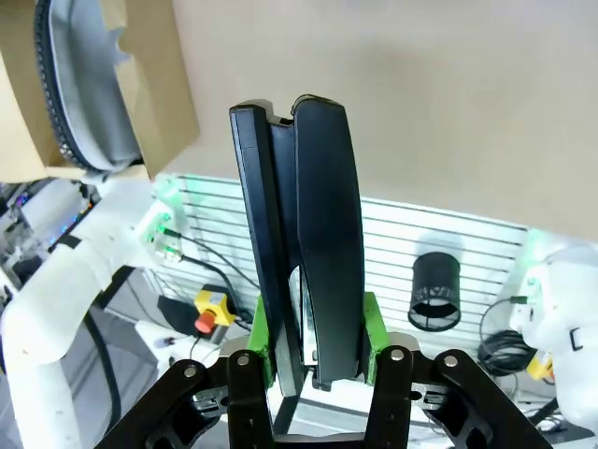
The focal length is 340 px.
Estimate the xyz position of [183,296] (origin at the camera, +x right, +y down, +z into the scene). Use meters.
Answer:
(-0.300, 0.170, 0.846)

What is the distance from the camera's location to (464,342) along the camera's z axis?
2.040 feet

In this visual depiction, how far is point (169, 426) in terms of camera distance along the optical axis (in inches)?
3.22

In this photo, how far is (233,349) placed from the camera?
0.369 feet

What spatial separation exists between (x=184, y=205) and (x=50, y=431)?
462mm

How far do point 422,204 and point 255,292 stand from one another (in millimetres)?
502

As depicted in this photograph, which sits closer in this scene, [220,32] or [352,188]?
[352,188]

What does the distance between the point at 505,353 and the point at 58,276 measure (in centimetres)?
82.8

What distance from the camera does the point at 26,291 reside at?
38.9 centimetres

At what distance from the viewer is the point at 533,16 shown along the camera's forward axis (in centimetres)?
16.8

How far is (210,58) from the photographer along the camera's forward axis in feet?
0.888

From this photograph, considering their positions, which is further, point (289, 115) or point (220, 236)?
point (220, 236)

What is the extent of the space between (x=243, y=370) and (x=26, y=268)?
245.6cm

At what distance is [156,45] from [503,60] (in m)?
0.275

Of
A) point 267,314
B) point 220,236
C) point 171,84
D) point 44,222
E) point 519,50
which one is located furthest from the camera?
point 44,222

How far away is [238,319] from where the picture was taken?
0.786 metres

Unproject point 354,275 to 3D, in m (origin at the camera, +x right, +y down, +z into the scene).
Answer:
(0.018, 0.014, 0.110)

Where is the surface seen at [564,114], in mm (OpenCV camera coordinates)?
(213, -94, 203)

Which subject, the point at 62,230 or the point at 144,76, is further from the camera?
the point at 62,230

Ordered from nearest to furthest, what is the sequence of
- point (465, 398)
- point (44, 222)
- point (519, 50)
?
1. point (465, 398)
2. point (519, 50)
3. point (44, 222)

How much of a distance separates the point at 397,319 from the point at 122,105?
59.5 centimetres

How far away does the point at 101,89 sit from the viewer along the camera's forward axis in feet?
0.754

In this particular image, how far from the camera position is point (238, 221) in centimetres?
60.0
